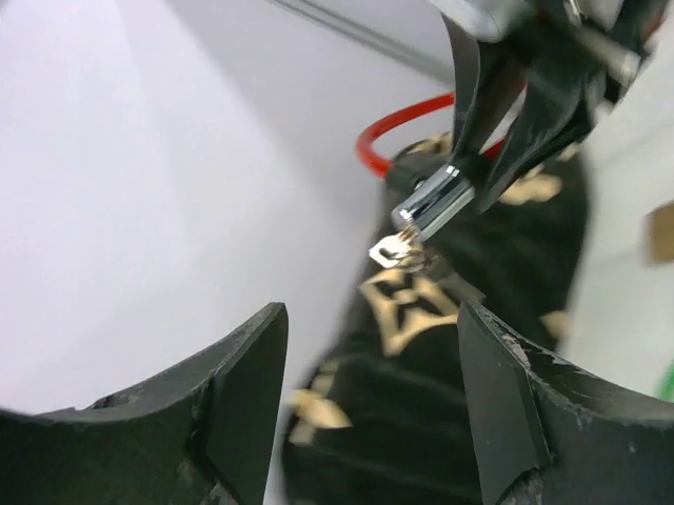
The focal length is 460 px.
camera range to pixel (625, 68): 15.2cm
distance from camera to pixel (298, 297): 76.4cm
depth reading for pixel (656, 271): 47.5cm
pixel (272, 188) → pixel (220, 426) length: 74.3cm
pixel (293, 237) z-depth: 79.4cm
viewer distance to pixel (272, 188): 81.0cm
closer to viewer pixel (220, 426) vs pixel (597, 225): Pixel (220, 426)
range pixel (656, 271) to pixel (625, 68): 42.1cm
